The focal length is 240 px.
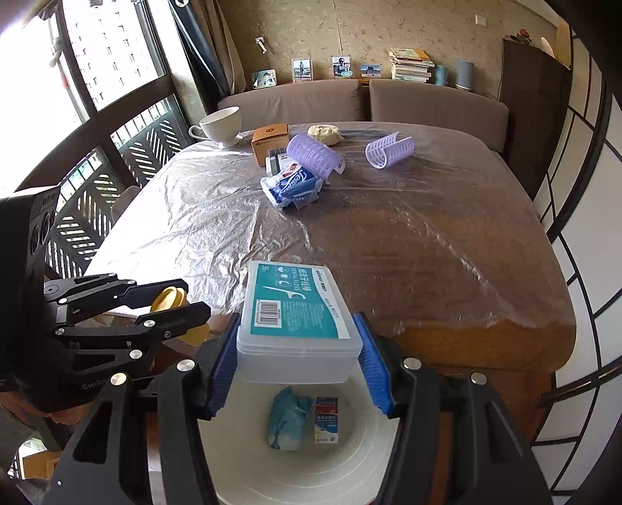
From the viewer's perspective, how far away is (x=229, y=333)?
9.9 centimetres

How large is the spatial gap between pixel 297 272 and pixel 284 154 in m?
0.26

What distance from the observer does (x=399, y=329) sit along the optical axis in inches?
6.77

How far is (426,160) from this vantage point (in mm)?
302

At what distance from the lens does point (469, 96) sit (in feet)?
2.85

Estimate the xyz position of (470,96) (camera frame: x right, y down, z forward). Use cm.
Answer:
(99.5, -96.9, 86.7)

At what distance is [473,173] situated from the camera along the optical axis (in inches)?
10.68

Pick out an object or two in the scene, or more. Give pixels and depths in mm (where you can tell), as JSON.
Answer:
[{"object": "teal label", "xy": [296, 311], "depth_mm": 112}, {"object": "bin", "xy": [272, 474]}, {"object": "crumpled teal wrapper", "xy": [288, 420], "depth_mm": 386}, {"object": "small carton", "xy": [327, 420], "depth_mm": 385}, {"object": "yellow cup", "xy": [171, 301], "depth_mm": 152}, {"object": "crumpled paper", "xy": [325, 134], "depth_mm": 343}]

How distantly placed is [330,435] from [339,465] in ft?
0.23

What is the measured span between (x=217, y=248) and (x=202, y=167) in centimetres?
23.6

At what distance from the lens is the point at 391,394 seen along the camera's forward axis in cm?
6.5

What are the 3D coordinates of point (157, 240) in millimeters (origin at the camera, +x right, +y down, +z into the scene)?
(-198, -31, 293)

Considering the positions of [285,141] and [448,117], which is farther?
[448,117]

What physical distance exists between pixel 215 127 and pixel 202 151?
96 mm

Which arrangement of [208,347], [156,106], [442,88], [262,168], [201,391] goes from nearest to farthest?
[201,391] → [208,347] → [262,168] → [442,88] → [156,106]

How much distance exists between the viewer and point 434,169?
0.936 ft

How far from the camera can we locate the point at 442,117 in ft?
3.38

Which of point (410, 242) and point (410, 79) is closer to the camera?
point (410, 242)
